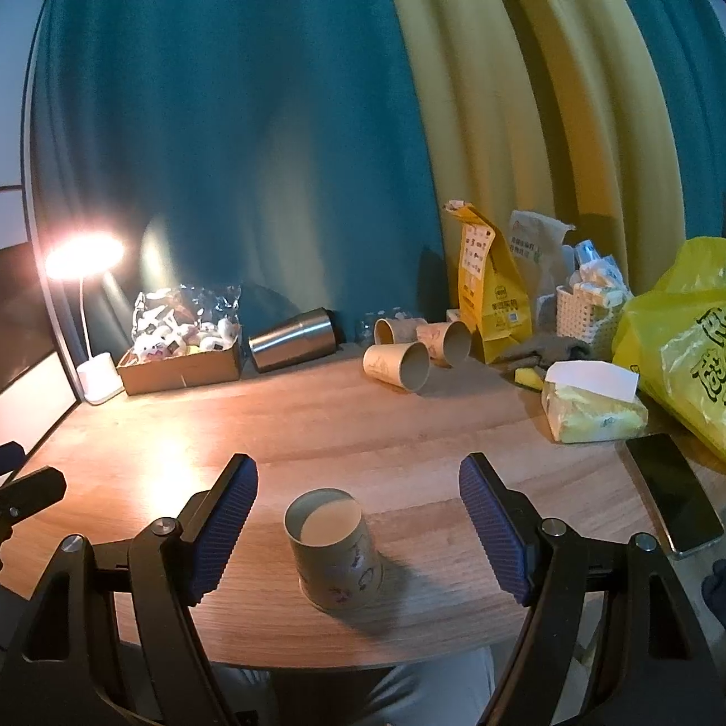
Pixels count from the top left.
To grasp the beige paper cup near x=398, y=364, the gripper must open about 2.4 in.
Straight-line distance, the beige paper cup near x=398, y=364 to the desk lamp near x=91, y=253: 24.4 in.
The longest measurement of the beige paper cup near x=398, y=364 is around 3.9 in.
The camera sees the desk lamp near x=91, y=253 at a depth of 19.6 in.
